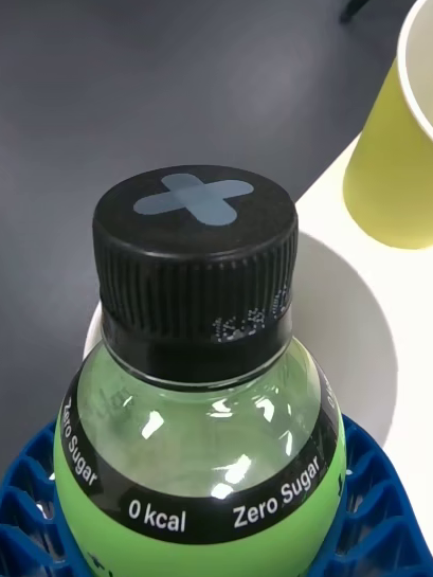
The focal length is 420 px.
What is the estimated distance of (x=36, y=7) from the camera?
1.494 metres

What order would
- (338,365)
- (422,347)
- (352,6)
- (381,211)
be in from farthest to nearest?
(352,6), (422,347), (381,211), (338,365)

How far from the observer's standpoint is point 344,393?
34.2cm

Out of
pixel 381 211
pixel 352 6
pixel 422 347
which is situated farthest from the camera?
pixel 352 6

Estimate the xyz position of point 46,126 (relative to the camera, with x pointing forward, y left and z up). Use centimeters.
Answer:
(139.0, 58.7, 55.9)

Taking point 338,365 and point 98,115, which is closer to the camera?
point 338,365

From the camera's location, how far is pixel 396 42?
1511 mm

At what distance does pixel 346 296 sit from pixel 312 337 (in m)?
0.113

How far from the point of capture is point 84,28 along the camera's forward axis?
148.2cm

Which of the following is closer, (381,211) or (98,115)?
(381,211)

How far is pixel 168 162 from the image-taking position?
4.518 ft

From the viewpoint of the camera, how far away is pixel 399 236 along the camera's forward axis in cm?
48.4

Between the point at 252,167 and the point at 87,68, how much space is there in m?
0.704

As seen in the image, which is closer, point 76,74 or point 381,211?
point 381,211

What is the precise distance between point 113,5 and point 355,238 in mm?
1509

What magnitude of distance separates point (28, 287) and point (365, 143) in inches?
44.32

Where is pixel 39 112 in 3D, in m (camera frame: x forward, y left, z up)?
(1.400, 0.615, 0.612)

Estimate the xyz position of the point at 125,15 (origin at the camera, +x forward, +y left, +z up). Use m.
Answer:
(1.499, 0.340, 1.024)

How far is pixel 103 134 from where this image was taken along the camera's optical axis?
139.1 cm

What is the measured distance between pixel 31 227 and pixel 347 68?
123.8 cm

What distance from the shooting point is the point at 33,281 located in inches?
50.03

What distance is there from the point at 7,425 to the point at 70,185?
2.482 ft

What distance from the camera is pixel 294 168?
138.6 cm
